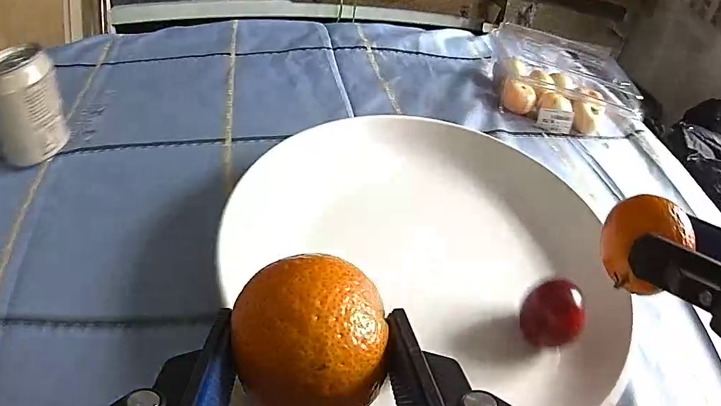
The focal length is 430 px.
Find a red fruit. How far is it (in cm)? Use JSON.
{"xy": [551, 316], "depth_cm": 20.1}
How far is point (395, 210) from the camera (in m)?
0.293
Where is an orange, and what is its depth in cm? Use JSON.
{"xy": [309, 316], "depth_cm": 9.9}
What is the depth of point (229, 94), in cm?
39.9
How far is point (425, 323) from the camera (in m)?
0.230
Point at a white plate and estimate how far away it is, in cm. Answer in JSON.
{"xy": [453, 221], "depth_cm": 29.1}
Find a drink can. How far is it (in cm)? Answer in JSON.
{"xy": [23, 97], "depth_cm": 26.4}
